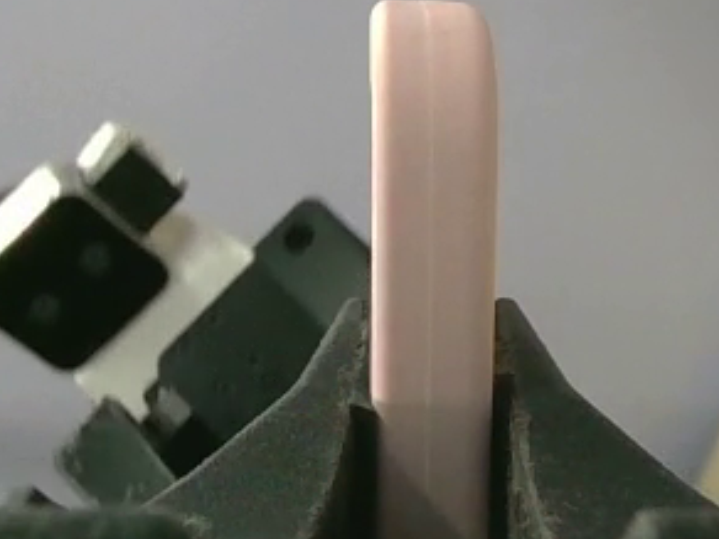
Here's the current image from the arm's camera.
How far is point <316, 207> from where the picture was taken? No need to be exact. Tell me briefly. Relative to the camera, point <316, 207> sits at a depth of 27 cm.
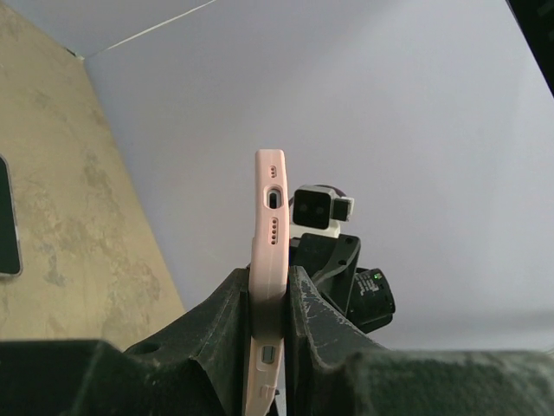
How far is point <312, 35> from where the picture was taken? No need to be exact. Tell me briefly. Relative to the camera, point <312, 35> sits at a depth of 83 cm.
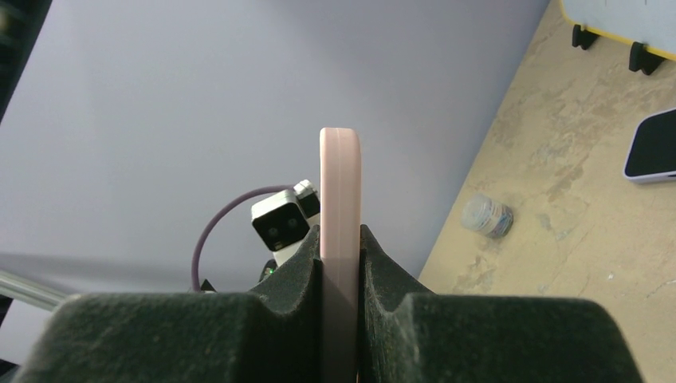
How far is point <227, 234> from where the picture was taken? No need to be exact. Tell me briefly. Relative to the camera, point <227, 234> sits at a depth of 75 cm.
